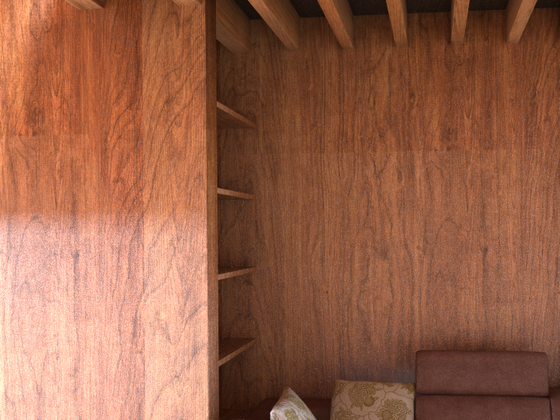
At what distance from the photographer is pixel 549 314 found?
3.61m

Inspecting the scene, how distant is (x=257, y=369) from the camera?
3916mm

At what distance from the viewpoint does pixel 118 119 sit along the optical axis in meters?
3.20

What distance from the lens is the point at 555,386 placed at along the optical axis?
11.8 ft

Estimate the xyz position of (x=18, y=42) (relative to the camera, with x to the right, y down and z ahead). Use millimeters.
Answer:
(-1111, -712, 3307)

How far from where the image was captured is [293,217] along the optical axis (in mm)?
3895

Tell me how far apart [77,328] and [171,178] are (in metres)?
0.76

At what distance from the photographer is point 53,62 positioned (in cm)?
327

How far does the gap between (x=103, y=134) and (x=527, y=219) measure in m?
2.07

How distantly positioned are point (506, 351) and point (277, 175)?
58.0 inches

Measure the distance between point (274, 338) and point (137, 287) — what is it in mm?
991

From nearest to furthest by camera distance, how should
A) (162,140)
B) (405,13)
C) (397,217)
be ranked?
(162,140) → (405,13) → (397,217)

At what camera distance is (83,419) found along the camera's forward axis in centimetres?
320

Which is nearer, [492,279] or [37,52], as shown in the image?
[37,52]

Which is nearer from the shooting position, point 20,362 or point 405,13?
point 20,362

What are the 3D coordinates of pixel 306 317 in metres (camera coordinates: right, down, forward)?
(0.14, 0.57, 3.87)

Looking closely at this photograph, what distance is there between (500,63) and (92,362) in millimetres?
2416

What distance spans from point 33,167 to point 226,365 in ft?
4.70

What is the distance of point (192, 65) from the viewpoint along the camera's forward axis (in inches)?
124

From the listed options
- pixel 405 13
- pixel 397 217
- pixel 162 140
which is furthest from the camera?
pixel 397 217

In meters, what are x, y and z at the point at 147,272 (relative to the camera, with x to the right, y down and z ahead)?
(-0.56, 0.27, 3.16)

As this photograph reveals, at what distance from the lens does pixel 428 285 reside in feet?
12.3
